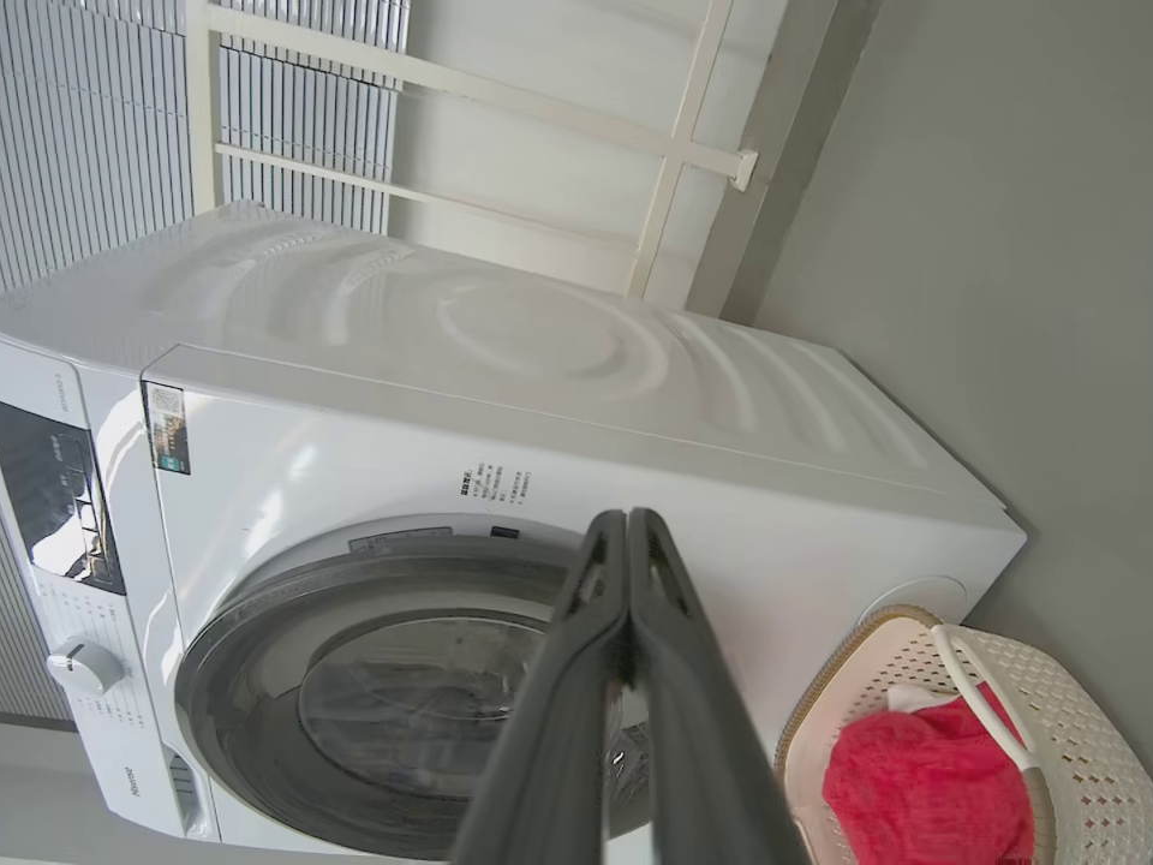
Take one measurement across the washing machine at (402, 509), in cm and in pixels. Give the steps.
Physical size ~ 89.9 cm
Endpoints: (44, 632), (845, 358)
Apparent size = sqrt((845 - 44)**2 + (632 - 358)**2) = 847 px
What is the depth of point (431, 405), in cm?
42.9
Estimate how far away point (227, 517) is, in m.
0.426
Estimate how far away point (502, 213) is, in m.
1.260
